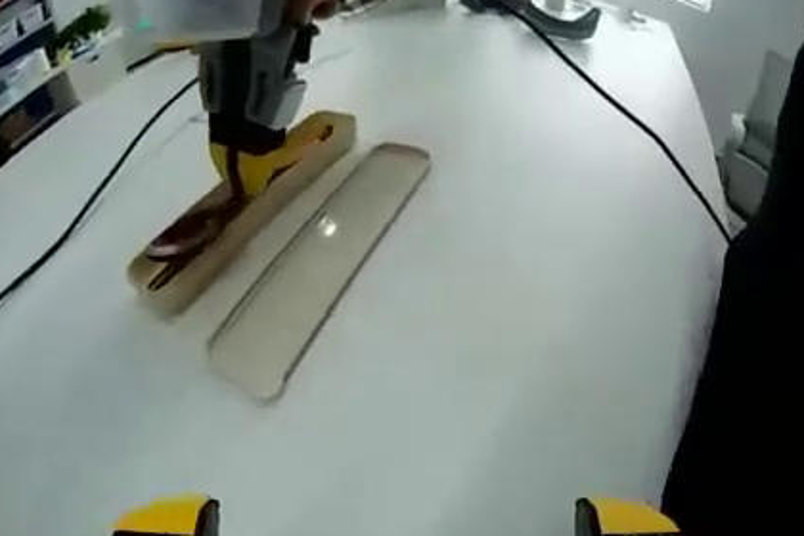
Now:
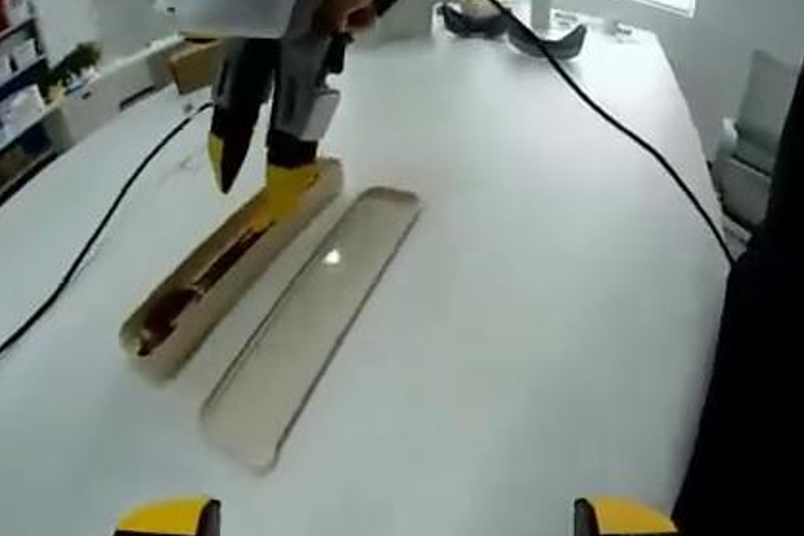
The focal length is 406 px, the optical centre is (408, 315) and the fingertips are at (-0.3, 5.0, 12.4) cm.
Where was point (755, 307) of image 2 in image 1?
[748, 292]
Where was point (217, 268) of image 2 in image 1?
[223, 216]
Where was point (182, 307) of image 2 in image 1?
[191, 247]
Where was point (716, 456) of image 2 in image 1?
[708, 441]
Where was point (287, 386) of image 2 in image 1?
[296, 323]
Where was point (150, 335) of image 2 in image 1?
[158, 273]
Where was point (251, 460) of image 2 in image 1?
[258, 392]
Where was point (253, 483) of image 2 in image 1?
[259, 413]
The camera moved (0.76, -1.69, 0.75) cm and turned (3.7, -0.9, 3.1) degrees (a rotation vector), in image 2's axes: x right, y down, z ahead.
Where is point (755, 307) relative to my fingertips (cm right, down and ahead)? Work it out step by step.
In image 1: (748, 292)
Lens distortion: too large to triangulate
Depth ≈ 19.6 cm
Right of the camera ≈ 23.1 cm
Down from the camera ≈ -0.6 cm
From the fingertips = (right, down, depth) - fingertips = (23.1, -0.6, 19.6) - (-0.3, 5.0, 12.4) = (23.4, -5.6, 7.2) cm
If I closed now, would that point be between the fingertips? no
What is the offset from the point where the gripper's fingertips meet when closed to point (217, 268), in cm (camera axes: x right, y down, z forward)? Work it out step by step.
In image 1: (223, 216)
Lens distortion: too large to triangulate
Depth ≈ 28.3 cm
Right of the camera ≈ -14.5 cm
Down from the camera ≈ -3.5 cm
From the fingertips = (right, down, depth) - fingertips = (-14.5, -3.5, 28.3) - (-0.3, 5.0, 12.4) = (-14.2, -8.5, 15.9) cm
If I closed now, would that point be between the fingertips? no
